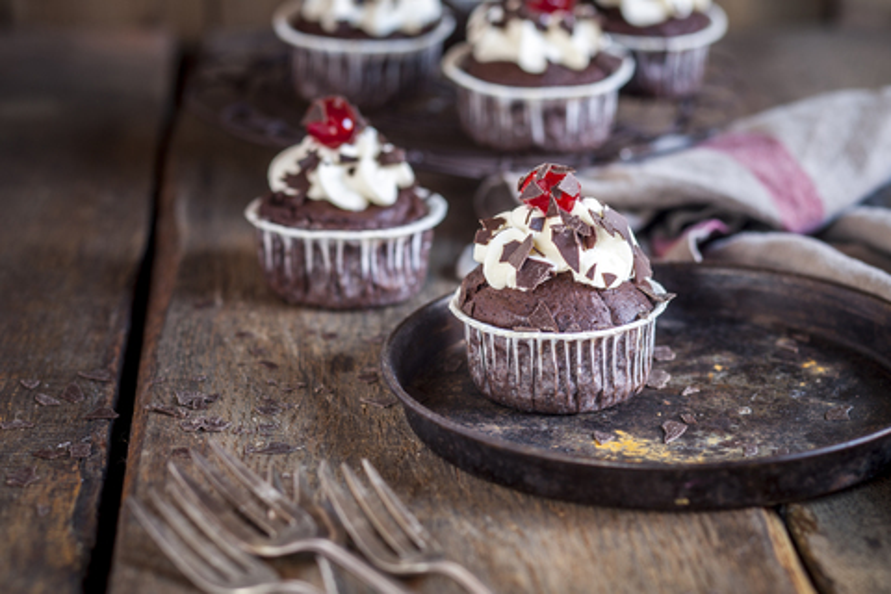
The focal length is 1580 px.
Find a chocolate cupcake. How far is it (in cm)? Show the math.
Position in the image: (559, 303)
Edges: (550, 166), (565, 413)
Size in pixels = √((565 - 550)² + (413 - 166)²) = 247 px
True size ≈ 8.2 cm
Distance = focal length × true size / size in pixels = 1580 × 8.2 / 247 = 52.5 cm
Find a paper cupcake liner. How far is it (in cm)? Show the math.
Position in the image: (559, 364)
Edges: (468, 364), (652, 362)
Size in pixels = √((652 - 468)² + (364 - 362)²) = 184 px
True size ≈ 6.1 cm
Distance = focal length × true size / size in pixels = 1580 × 6.1 / 184 = 52.4 cm
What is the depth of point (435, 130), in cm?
75.4
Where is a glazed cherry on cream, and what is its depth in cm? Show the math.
Position in the image: (333, 121)
Edges: (307, 116), (362, 127)
Size in pixels = √((362 - 307)² + (127 - 116)²) = 56 px
True size ≈ 2.2 cm
Distance = focal length × true size / size in pixels = 1580 × 2.2 / 56 = 62.1 cm
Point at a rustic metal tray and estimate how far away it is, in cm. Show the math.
Position in the image: (431, 117)
Edges: (186, 95), (726, 123)
Size in pixels = √((726 - 186)² + (123 - 95)²) = 541 px
True size ≈ 26.5 cm
Distance = focal length × true size / size in pixels = 1580 × 26.5 / 541 = 77.4 cm
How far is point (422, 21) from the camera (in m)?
0.76
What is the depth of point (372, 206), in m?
0.60
